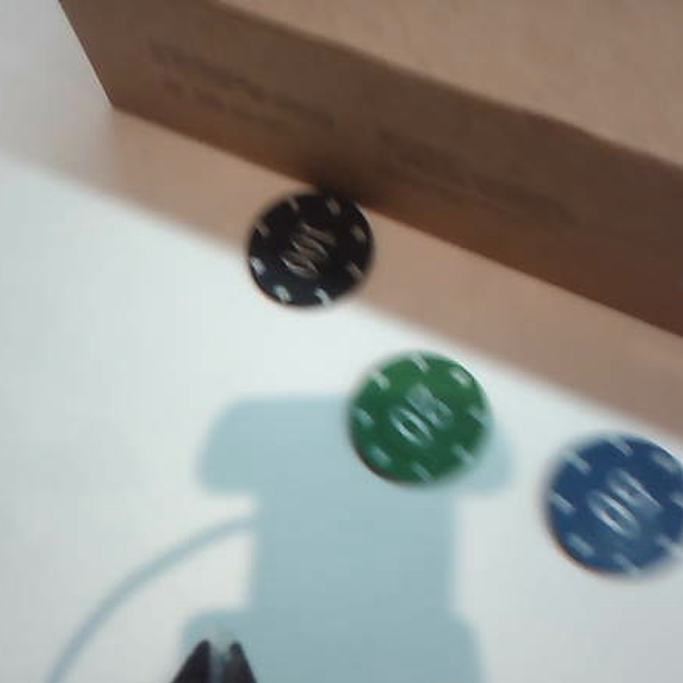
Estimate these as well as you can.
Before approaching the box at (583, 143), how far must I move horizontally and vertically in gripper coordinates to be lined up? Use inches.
Shift 3 inches right and 2 inches up.

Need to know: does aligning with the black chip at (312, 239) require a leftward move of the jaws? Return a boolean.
False

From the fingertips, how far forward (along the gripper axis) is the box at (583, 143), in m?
Around 0.09 meters forward.

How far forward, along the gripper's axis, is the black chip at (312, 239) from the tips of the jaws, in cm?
14 centimeters more.

